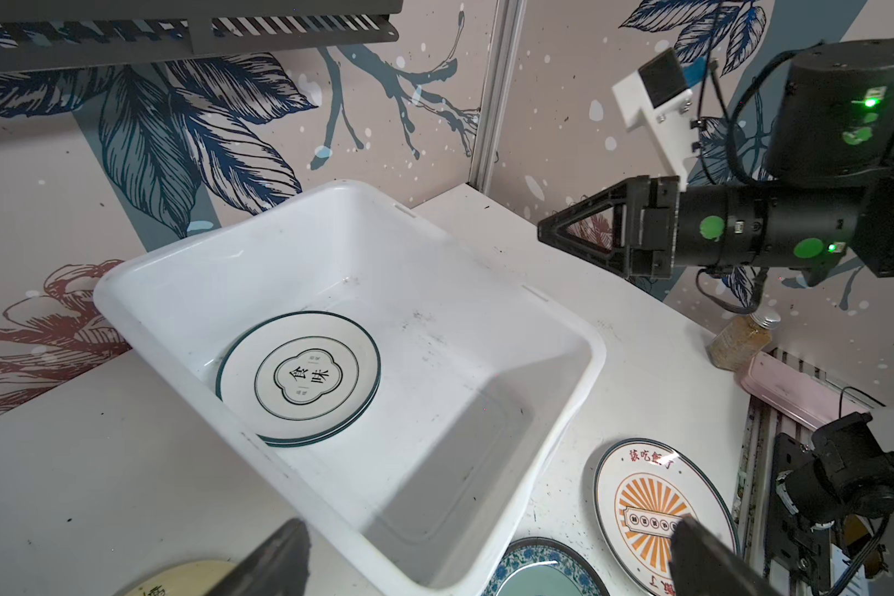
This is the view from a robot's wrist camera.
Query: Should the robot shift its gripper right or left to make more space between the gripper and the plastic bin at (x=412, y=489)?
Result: Right.
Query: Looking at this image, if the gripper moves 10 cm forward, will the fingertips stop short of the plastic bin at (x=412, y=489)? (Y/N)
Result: Y.
